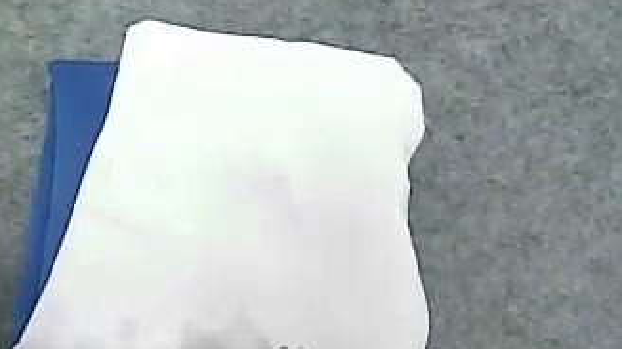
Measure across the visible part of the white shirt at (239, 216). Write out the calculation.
Physical size ~ 12.0 cm
Edge pixels: (76, 194), (410, 240)
Size in pixels = sqrt((410 - 76)**2 + (240 - 194)**2) = 337 px
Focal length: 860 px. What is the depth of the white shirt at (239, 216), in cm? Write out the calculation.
Depth = focal length * physical size / size in pixels = 860 * 12.0 / 337 = 30.6 cm
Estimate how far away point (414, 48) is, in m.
0.39
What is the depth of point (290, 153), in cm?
31.6
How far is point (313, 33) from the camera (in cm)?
38.1
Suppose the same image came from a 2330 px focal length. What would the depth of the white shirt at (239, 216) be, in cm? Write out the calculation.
Depth = focal length * physical size / size in pixels = 2330 * 12.0 / 337 = 83.0 cm
